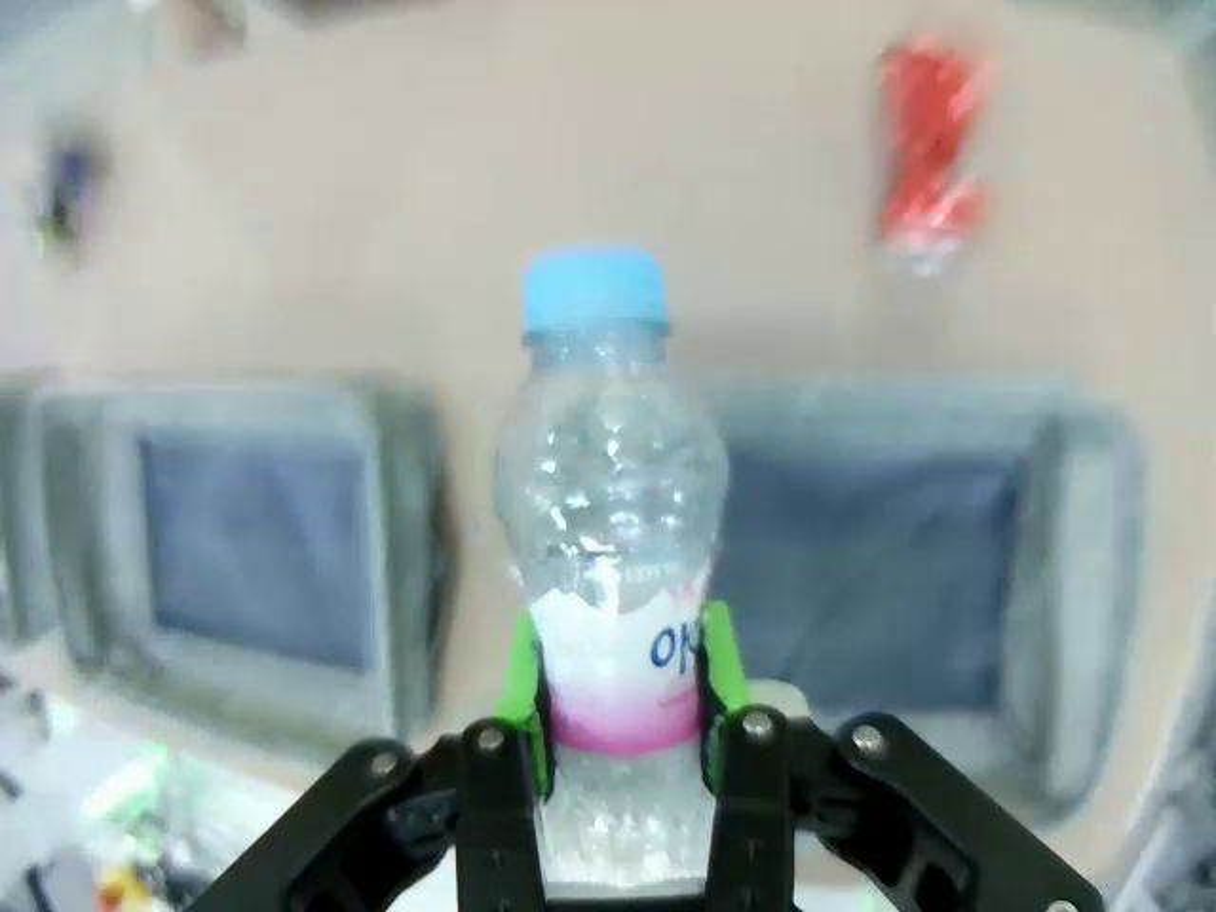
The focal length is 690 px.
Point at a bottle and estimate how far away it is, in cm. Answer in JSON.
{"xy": [610, 485], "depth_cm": 12.0}
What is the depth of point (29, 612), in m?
0.402
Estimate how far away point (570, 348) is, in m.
0.130
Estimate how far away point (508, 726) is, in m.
0.108
